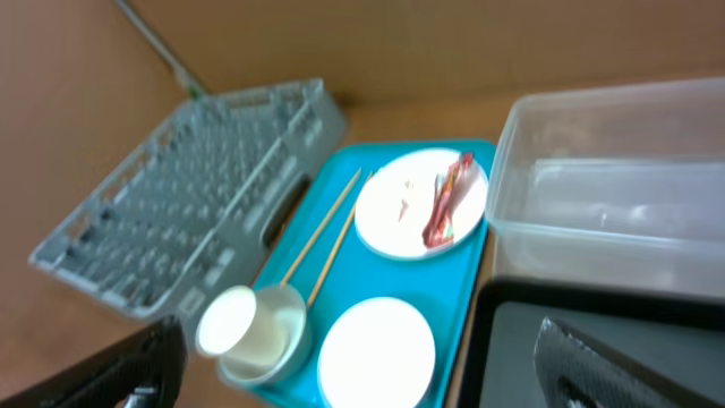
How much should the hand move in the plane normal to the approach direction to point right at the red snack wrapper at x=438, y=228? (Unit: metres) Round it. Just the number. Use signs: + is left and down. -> [-0.10, 0.15]
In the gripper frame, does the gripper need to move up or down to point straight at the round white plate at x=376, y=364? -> down
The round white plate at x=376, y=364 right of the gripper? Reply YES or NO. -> YES
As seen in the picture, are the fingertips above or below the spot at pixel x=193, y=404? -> above
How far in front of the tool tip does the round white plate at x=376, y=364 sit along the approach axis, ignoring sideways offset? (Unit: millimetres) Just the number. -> 208
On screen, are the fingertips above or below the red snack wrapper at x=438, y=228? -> below
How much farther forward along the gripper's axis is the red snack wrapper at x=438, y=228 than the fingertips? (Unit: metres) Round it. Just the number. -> 0.34
